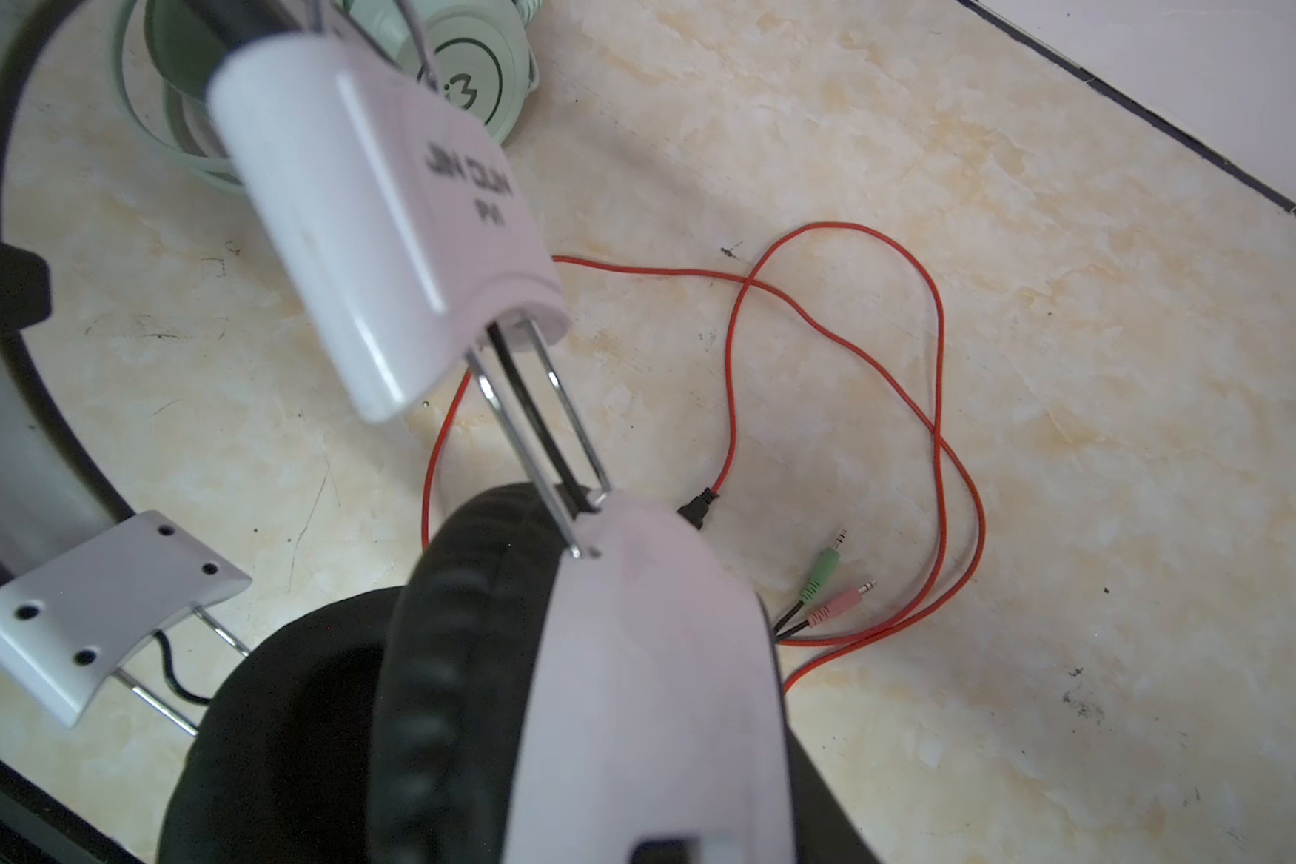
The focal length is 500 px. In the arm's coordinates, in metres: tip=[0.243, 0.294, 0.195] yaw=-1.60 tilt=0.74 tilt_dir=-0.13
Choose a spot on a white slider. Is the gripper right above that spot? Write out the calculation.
White slider: at (385, 230)
Going straight down, the gripper lands at: (601, 616)
Offset right in the image: about -0.031 m
Offset up in the image: about 0.057 m
Image right, in the arm's axes = (cos(yaw), sin(yaw)) = (cos(-1.60), sin(-1.60)) = (-0.029, -1.000)
Image up, in the arm's axes = (-sin(yaw), cos(yaw)) = (1.000, -0.029)
Move = offset right * image right + offset up * image up = -0.031 * (-0.029, -1.000) + 0.057 * (1.000, -0.029) = (0.058, 0.029) m
Target = tip + move = (0.243, 0.294) + (0.058, 0.029) = (0.301, 0.323) m
Distance to move = sqrt(0.058^2 + 0.029^2) = 0.065 m
Lined up (within 0.02 m)? 0.065 >= 0.02, so no
